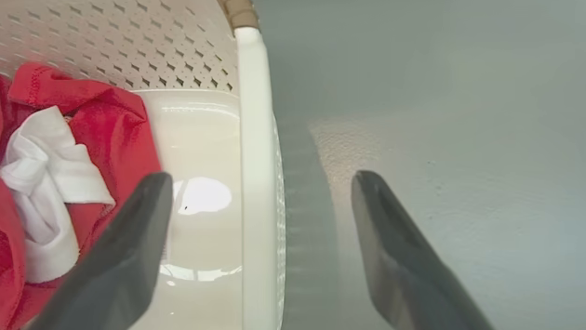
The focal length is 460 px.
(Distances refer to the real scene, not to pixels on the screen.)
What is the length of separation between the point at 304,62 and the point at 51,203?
171mm

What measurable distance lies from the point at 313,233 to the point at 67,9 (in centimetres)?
18.1

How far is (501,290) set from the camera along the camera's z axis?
250mm

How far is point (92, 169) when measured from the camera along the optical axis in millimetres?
245

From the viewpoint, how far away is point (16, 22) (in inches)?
9.47

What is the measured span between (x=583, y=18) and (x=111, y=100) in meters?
0.28

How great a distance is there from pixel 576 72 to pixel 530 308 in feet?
0.43

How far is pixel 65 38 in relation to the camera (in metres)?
0.25

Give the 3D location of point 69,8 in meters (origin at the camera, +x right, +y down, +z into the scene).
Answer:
(-0.114, -0.080, 0.233)

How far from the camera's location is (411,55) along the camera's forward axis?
28.7 centimetres

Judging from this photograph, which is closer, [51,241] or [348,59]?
[51,241]

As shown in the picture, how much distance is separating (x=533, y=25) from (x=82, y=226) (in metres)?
0.28

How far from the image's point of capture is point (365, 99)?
28.9 centimetres

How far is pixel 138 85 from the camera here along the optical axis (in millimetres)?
274

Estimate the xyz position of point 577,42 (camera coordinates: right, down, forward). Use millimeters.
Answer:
(161, -70, 266)

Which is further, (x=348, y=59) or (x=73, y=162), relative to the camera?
(x=348, y=59)

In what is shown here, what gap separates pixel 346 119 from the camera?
0.29 meters

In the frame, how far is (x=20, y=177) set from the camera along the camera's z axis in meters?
0.22

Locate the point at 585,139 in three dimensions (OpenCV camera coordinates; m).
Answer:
(0.159, -0.014, 0.255)

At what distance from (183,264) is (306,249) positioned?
72 millimetres
